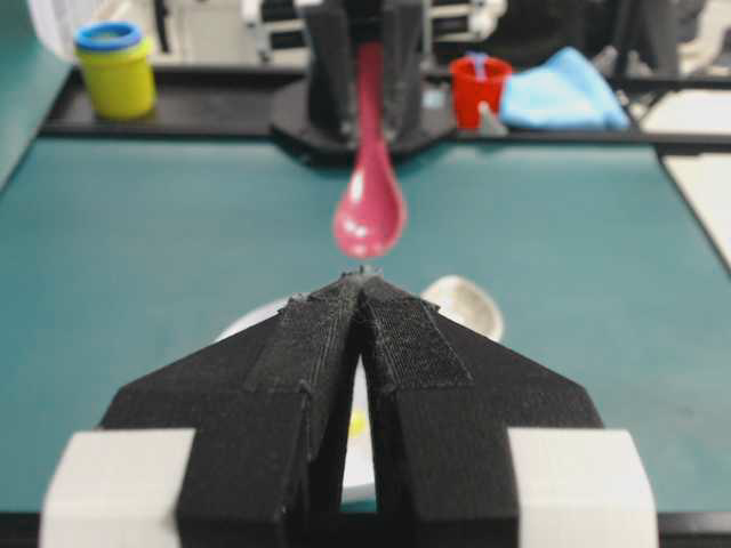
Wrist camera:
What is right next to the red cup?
A light blue cloth
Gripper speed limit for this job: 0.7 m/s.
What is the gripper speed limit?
0.7 m/s
Compute the depth of the spot at (634,279) in camera coordinates. Use inches.
Its depth is about 23.3 inches.
What's the camera depth reading for the blue cloth at (567,90)? Use inches.
I'd say 33.4 inches.
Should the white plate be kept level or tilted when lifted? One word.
Level
Based on this photo, what's the distance between the red cup at (476,88) and the yellow tub at (114,69)? Use inches.
I get 15.4 inches.
What distance is the spot at (597,96) from the camera at? Use inches.
Looks like 33.0 inches.
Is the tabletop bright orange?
No, it's teal green.
